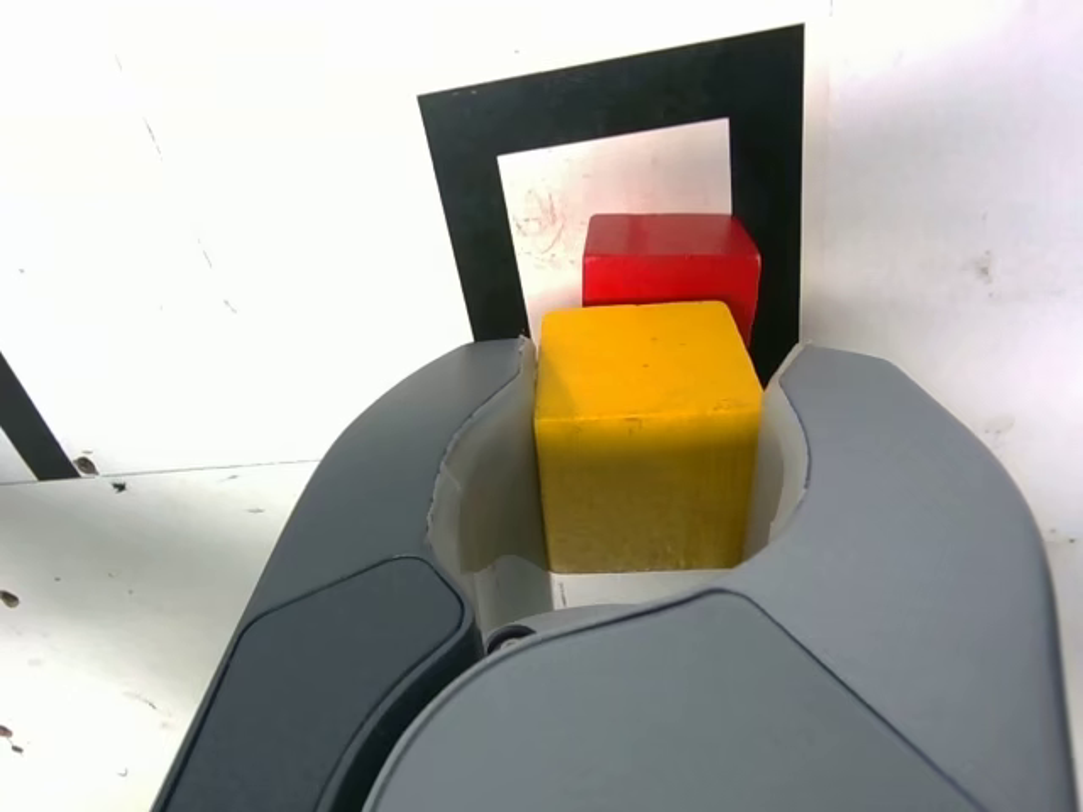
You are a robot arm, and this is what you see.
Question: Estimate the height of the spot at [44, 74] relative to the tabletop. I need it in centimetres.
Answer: It's 0.0 centimeters up.

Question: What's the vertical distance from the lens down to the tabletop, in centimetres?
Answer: It's 18.6 centimeters up.

